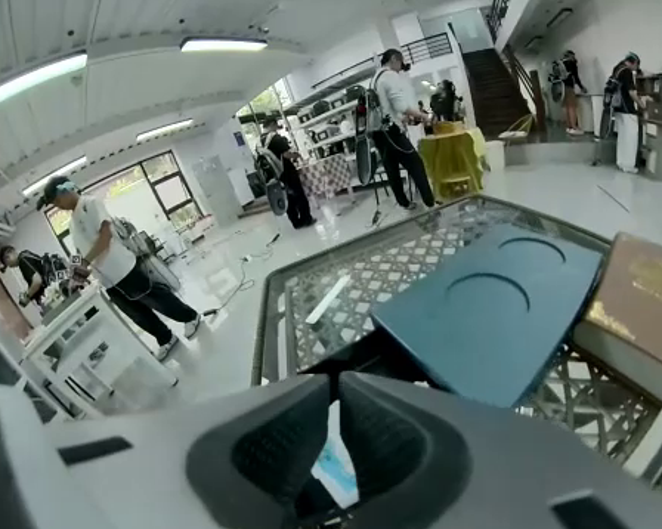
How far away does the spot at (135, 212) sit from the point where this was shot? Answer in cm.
I'd say 400.8 centimetres.

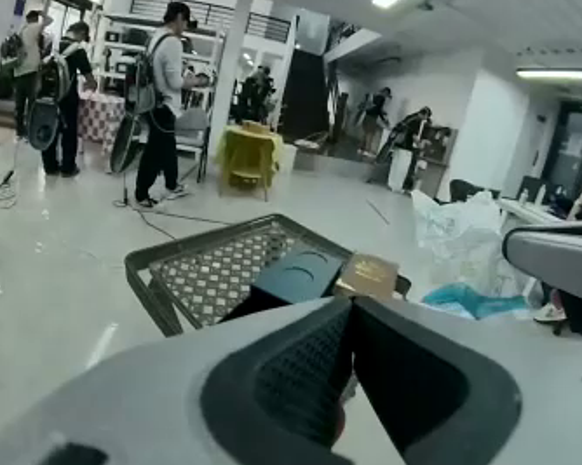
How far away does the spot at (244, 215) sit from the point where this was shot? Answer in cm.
I'd say 251.0 centimetres.

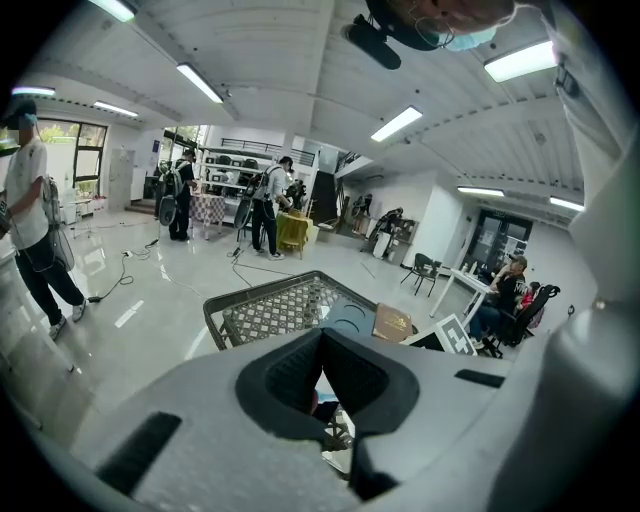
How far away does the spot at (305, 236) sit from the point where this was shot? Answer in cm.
I'd say 257.1 centimetres.

